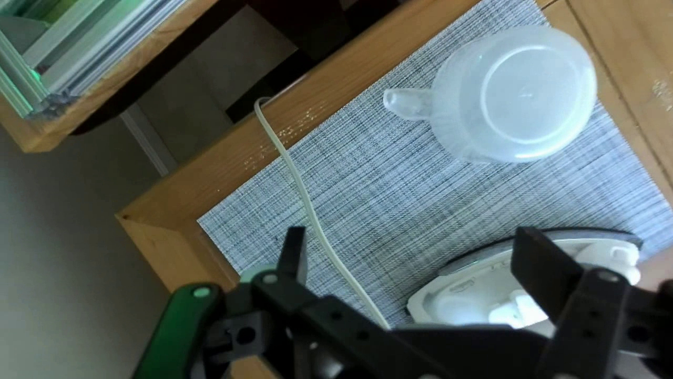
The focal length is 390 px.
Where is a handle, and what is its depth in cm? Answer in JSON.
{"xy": [408, 103], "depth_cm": 41.6}
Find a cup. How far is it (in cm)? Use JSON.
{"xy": [531, 94], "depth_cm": 30.3}
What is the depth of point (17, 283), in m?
0.56
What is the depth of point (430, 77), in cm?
40.9
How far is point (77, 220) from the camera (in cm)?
72.0
